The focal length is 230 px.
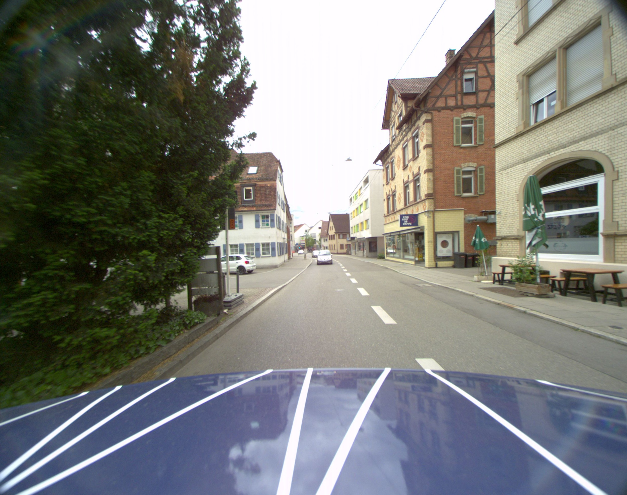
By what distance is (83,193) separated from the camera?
197 centimetres

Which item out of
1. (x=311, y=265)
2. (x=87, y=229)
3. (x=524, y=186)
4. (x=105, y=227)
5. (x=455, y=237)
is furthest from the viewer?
(x=311, y=265)

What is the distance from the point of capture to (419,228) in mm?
16697

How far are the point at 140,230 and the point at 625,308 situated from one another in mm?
10120

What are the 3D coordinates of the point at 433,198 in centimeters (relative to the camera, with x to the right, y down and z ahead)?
(793, -322, 1539)

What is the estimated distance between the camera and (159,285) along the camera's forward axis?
8.70ft

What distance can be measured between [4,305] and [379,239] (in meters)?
32.9

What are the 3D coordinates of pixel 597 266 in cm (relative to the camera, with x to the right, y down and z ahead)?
(788, 54, 645)

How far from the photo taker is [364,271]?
681 inches

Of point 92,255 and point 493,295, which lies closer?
point 92,255

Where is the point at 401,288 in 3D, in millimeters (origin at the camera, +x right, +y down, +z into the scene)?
(3763, 1764, 9799)

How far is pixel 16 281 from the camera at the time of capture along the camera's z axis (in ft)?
7.38

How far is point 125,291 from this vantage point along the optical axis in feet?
7.33

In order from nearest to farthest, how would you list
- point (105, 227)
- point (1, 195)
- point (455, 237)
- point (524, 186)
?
point (1, 195)
point (105, 227)
point (524, 186)
point (455, 237)

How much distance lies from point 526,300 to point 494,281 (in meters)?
3.12

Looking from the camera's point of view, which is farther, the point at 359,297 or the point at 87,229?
the point at 359,297

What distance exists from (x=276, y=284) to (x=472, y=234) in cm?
1323

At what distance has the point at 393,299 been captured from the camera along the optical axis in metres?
7.79

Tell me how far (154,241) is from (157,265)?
0.70m

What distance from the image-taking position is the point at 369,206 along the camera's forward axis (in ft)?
110

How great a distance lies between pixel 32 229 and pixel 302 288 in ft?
30.0

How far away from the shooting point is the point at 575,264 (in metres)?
6.96

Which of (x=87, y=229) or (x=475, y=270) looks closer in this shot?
(x=87, y=229)
